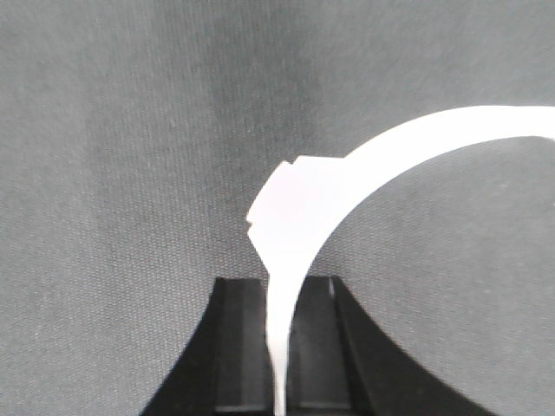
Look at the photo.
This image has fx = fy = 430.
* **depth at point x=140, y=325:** 23.3 cm.
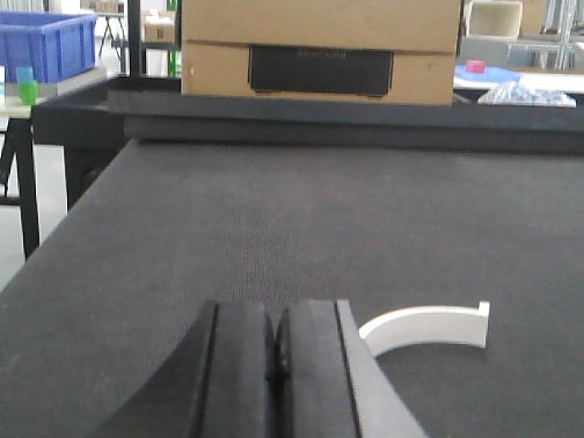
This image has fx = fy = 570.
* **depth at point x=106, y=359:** 39.4 cm.
